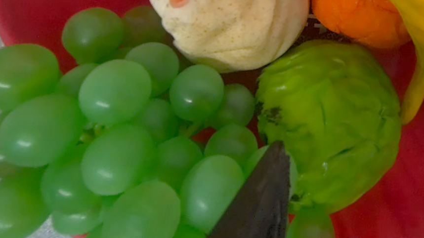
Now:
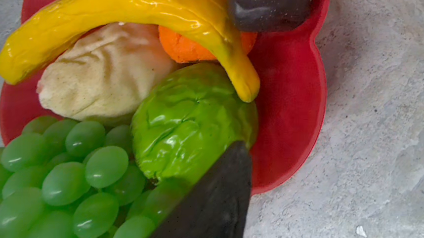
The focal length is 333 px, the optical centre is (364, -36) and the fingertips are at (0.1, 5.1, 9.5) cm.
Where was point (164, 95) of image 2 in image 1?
[343, 88]
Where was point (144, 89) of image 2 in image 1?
[283, 48]
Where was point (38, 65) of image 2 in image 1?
out of view
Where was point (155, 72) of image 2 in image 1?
[297, 29]
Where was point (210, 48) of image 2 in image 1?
out of view
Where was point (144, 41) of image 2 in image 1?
out of view
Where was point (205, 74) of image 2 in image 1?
[377, 74]
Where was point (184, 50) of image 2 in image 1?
[357, 24]
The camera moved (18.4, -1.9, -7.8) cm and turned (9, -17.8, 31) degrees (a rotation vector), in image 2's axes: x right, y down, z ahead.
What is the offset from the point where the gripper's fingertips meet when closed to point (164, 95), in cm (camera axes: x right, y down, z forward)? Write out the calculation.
Same point in image 1: (343, 88)
Lens distortion: small
Corrected for the turn = (343, 88) rotated by (-9, 17.8, -31) degrees = (539, 122)
Shift in x = 539 − 164 = 375 px
Pixels from centre = 539 − 364 = 175 px
Depth = (focal length × move right − pixels from centre × move ahead) ÷ shift = (333 × 18.4 − 175 × (-7.8)) ÷ 375 = (6127.2 − (-1365)) ÷ 375 = 7492.2 ÷ 375 = 20.0 cm
Right of the camera ≈ -12.0 cm
Down from the camera ≈ 7.3 cm
From the fingertips = (right, down, depth) − fingertips = (-12.0, 7.3, 20.0) − (0.1, 5.1, 9.5) = (-12.1, 2.2, 10.5) cm
Would the fingertips close on that exact spot? no
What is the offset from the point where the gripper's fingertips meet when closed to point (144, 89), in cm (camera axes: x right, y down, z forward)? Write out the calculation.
Same point in image 1: (283, 48)
Lens distortion: small
Corrected for the turn = (283, 48) rotated by (-9, 17.8, -31) degrees = (454, 108)
Shift in x = 454 − 144 = 310 px
Pixels from centre = 454 − 364 = 90 px
Depth = (focal length × move right − pixels from centre × move ahead) ÷ shift = (333 × 18.4 − 90 × (-7.8)) ÷ 310 = (6127.2 − (-702)) ÷ 310 = 6829.2 ÷ 310 = 22.0 cm
Right of the camera ≈ -14.5 cm
Down from the camera ≈ 7.6 cm
From the fingertips = (right, down, depth) − fingertips = (-14.5, 7.6, 22.0) − (0.1, 5.1, 9.5) = (-14.6, 2.5, 12.5) cm
Would the fingertips close on that exact spot? no
